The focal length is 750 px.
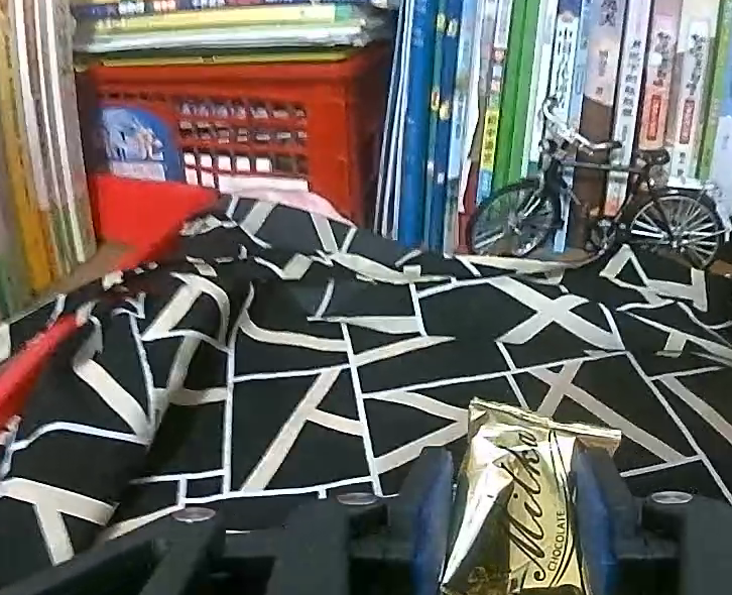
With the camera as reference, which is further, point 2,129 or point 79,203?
point 79,203

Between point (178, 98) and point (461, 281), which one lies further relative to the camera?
point (178, 98)

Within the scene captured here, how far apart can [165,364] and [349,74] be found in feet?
0.68

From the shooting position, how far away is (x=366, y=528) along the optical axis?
0.10m

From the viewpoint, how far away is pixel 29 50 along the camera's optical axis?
17.39 inches

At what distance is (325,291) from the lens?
45.0 cm

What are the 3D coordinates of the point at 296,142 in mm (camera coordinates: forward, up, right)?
(488, 101, -47)

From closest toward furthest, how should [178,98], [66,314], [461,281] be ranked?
[66,314] < [461,281] < [178,98]

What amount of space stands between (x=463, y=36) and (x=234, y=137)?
0.17m

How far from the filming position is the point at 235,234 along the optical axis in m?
0.45

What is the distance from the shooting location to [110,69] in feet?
1.62

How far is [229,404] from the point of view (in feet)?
1.28

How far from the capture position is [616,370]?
1.302 ft

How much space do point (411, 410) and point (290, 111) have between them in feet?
0.70

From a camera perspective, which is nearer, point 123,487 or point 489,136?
point 123,487

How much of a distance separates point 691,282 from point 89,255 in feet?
1.39

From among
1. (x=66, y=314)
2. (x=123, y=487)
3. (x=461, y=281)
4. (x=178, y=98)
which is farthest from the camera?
(x=178, y=98)

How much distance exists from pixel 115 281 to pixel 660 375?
30.4 cm

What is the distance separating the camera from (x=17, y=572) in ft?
0.89

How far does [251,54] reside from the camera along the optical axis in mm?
453

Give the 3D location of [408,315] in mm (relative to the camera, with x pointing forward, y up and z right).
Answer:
(439, -10, 25)

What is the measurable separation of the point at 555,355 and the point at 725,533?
333mm

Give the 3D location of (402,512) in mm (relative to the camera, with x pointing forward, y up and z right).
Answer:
(106, -31, 5)
